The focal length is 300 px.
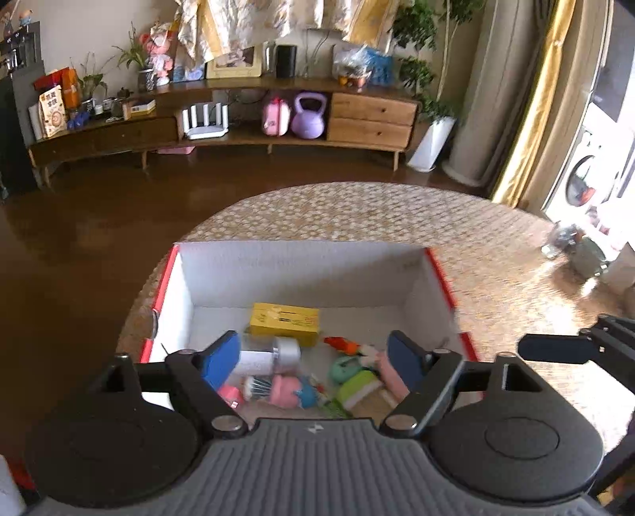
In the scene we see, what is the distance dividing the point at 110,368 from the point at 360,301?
0.325m

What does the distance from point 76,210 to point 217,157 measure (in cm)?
94.6

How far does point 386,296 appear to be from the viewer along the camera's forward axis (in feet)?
1.218

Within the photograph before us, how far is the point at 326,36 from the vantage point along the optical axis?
4.651 ft

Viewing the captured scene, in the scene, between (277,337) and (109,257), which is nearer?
(277,337)

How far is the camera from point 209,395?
7.0cm

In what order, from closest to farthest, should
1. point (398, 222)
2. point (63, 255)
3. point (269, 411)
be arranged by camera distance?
point (269, 411) → point (398, 222) → point (63, 255)

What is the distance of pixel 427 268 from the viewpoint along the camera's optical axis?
1.036 feet

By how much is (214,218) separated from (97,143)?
1.542 meters

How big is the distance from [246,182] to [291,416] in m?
1.440

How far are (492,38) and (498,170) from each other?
871 mm

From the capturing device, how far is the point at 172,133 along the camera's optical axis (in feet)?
4.654

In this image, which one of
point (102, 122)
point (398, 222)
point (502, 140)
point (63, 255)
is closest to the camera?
point (398, 222)

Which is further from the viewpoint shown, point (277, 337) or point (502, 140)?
point (502, 140)

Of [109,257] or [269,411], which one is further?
[109,257]

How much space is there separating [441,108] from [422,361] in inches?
72.22

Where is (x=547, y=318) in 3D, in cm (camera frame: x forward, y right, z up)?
(40.0, 41.3, -9.7)

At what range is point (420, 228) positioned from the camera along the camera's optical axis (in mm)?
530

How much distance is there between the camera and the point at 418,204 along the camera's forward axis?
592mm

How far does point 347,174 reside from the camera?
65.97 inches

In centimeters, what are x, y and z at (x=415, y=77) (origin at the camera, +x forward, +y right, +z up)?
(147.5, 61.3, 113.3)

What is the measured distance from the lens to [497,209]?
0.634 meters

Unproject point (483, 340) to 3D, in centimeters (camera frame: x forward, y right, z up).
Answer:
(36.3, 24.0, -10.9)
